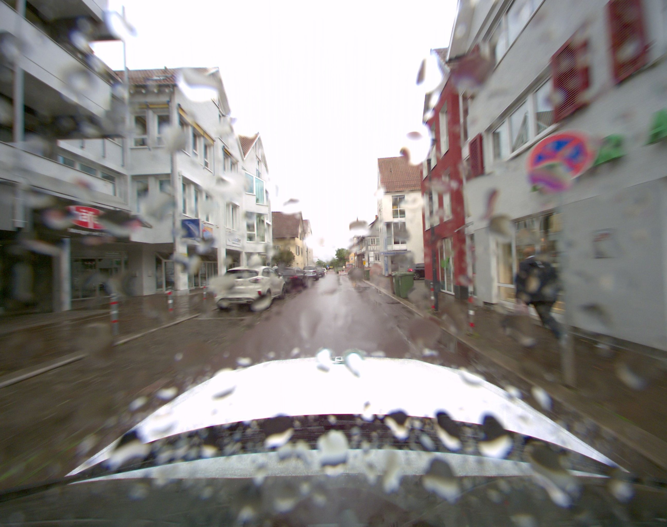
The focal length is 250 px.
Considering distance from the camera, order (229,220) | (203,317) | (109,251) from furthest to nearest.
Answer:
(229,220) → (109,251) → (203,317)

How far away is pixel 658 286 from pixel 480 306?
456cm

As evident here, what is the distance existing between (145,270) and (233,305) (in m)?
9.86

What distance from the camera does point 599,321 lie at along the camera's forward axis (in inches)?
159

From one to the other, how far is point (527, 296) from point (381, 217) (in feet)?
86.5

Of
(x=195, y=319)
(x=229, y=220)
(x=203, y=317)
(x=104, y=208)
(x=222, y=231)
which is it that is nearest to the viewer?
(x=195, y=319)

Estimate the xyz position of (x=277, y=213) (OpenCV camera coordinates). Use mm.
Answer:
(-10431, -8210, 43054)

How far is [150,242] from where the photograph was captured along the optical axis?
13.2 m

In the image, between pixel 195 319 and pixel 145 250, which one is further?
pixel 145 250

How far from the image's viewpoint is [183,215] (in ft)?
45.1

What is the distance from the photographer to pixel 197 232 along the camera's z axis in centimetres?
1343

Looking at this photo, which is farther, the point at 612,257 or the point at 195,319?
the point at 195,319

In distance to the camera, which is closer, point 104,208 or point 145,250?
point 104,208

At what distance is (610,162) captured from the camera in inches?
148

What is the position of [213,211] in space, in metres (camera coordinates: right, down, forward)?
(-8.58, -3.43, 17.24)

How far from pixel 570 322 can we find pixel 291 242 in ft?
122

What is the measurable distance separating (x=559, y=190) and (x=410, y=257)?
74.5 feet

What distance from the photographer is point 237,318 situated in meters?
8.23

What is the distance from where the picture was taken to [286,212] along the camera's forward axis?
143ft

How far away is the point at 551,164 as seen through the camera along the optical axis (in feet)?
9.84

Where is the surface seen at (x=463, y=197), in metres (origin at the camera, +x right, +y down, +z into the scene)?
(4.72, -2.41, 9.38)

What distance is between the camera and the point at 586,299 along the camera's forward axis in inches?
166

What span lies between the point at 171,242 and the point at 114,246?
3.39m
